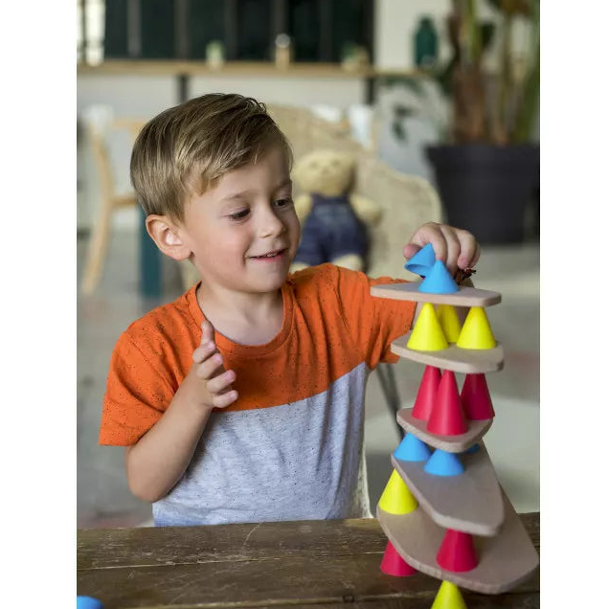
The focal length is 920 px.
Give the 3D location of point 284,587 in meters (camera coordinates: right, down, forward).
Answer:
(-0.02, 0.22, 0.71)

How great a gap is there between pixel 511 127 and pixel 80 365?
2349mm

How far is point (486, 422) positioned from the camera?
0.72 metres

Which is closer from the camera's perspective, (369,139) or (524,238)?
(369,139)

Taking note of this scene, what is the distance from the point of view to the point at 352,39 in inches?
156

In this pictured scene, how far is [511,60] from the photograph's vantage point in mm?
3867

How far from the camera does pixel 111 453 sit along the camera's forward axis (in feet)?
6.32

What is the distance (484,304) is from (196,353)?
0.26 meters

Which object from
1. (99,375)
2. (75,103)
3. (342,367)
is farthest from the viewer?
(99,375)

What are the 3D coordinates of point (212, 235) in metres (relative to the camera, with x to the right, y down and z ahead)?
(-0.09, -0.07, 0.94)

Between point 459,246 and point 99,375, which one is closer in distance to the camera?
point 459,246

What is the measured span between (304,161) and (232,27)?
84.1 inches

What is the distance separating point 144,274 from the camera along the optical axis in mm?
2676

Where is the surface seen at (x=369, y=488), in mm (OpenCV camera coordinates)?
(85, 243, 1204)

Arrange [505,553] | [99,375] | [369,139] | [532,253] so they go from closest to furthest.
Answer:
1. [505,553]
2. [99,375]
3. [369,139]
4. [532,253]

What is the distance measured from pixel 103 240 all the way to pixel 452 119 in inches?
71.4

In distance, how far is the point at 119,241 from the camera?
116 inches

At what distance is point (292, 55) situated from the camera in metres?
3.90

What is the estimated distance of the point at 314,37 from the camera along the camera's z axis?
4012 millimetres

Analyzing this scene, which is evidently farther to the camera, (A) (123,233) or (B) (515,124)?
(B) (515,124)

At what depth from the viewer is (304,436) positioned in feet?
3.54

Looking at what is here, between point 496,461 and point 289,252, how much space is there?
0.35 metres

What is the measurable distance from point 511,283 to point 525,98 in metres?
1.10
